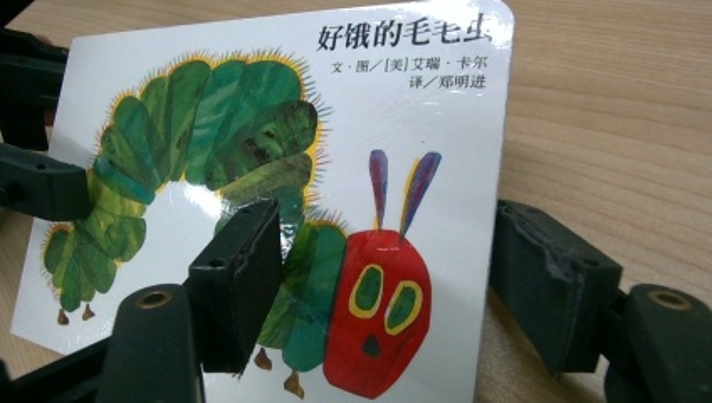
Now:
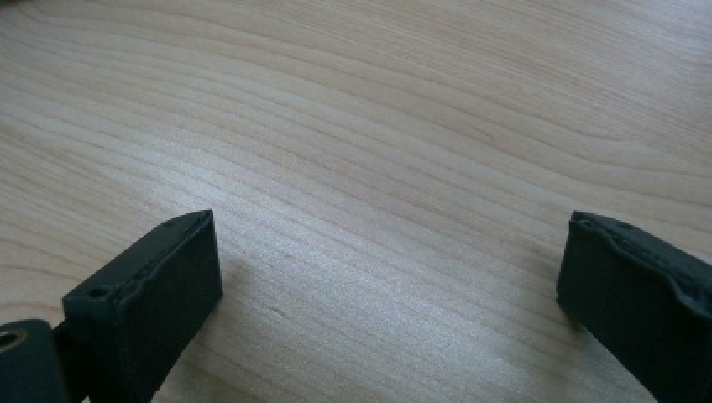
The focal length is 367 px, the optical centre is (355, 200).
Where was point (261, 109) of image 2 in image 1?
[568, 171]
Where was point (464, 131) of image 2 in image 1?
out of view
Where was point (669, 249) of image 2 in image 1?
on the gripper
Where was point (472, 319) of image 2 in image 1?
out of view
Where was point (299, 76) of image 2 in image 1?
[604, 131]
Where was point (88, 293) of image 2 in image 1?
on the gripper
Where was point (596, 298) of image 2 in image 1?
on the gripper
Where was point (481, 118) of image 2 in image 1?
out of view
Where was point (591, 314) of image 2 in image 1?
on the gripper
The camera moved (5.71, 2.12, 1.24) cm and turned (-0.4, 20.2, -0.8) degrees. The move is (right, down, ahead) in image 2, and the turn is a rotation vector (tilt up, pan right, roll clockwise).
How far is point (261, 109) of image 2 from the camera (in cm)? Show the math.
In image 1: (568, 171)
Lens distortion: small
Corrected for the turn = (568, 171) rotated by (0.4, -20.2, 0.8) degrees = (420, 174)
Disparity in x = 420 - 261 = 159 px
Pixels from centre = 420 - 355 = 65 px
Depth = (focal length * move right - pixels from centre * move ahead) / disparity = (367 * 5.71 - 65 * 1.24) / 159 = (2095.57 - 80.6) / 159 = 2014.97 / 159 = 12.7 cm
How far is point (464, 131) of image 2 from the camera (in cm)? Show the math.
In image 1: out of view, so can't triangulate
Depth by eye ≈ 12.0 cm
